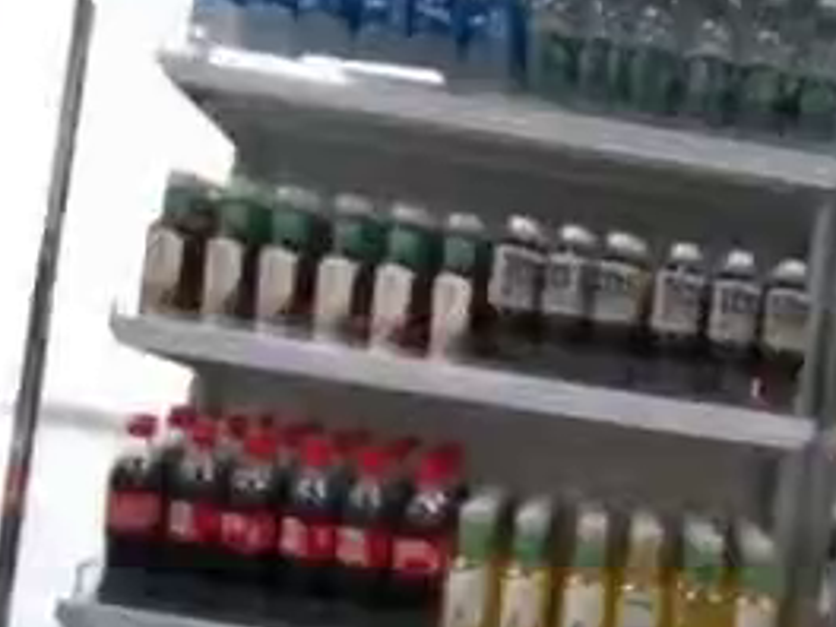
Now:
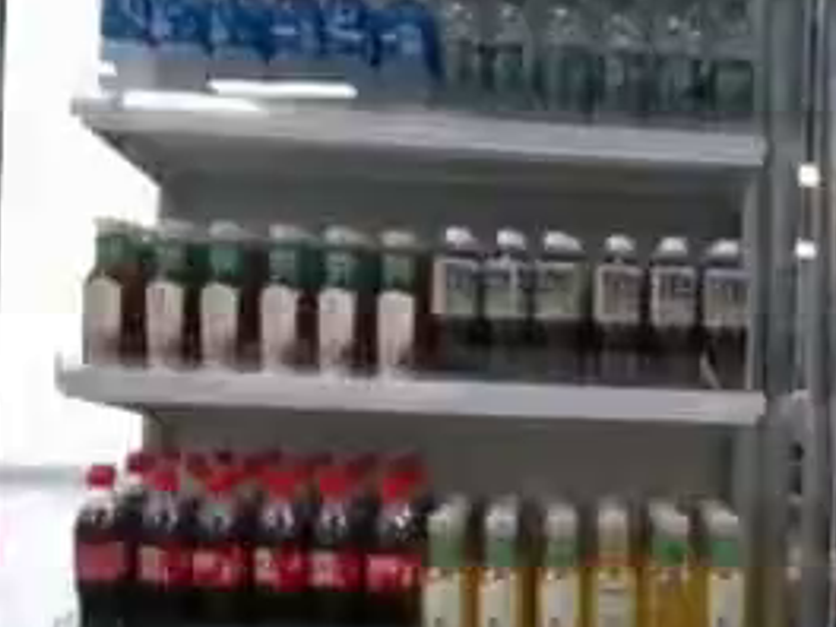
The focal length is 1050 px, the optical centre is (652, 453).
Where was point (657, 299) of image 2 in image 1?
[717, 312]
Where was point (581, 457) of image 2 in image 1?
[621, 464]
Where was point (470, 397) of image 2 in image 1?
[515, 390]
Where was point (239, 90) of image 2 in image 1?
[322, 58]
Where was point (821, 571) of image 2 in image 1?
out of view
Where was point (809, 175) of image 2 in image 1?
out of view
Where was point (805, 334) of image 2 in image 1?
out of view
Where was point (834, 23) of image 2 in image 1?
out of view
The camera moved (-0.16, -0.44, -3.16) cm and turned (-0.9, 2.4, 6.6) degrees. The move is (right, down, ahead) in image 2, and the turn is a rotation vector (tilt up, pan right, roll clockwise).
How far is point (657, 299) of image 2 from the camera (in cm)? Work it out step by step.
Match in image 1: (717, 312)
Lens distortion: small
Without the rotation = (717, 312) rotated by (0.9, -2.4, -6.6) degrees = (656, 291)
Disparity in y = 291 - 299 = -8 px, too small to triangulate
Depth by eye ~ 139.0 cm
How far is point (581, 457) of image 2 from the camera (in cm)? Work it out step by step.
Match in image 1: (621, 464)
Lens distortion: small
Without the rotation = (621, 464) rotated by (0.9, -2.4, -6.6) degrees = (578, 454)
Disparity in x = 578 - 581 = -3 px, too small to triangulate
Depth by eye ~ 162.3 cm
